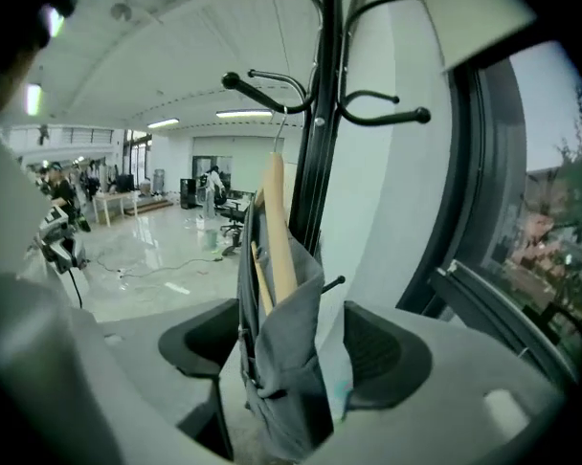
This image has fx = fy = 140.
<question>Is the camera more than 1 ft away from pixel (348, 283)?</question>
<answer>Yes.</answer>
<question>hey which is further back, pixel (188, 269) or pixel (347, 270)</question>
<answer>pixel (188, 269)</answer>
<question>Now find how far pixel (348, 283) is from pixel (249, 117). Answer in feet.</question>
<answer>15.2</answer>
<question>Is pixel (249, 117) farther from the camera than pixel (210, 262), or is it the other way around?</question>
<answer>pixel (249, 117)</answer>
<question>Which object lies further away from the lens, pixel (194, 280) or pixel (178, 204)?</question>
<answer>pixel (178, 204)</answer>
